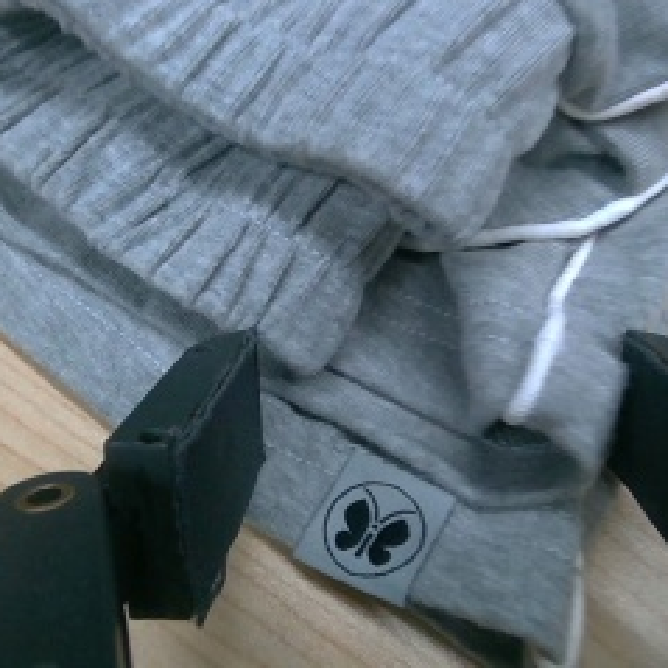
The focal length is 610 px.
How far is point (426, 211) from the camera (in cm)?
9.4
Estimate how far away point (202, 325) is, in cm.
10.0
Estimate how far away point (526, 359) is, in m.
0.09
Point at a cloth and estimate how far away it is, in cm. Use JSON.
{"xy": [272, 143], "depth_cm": 9.7}
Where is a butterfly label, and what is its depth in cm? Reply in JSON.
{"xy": [378, 521], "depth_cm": 10.1}
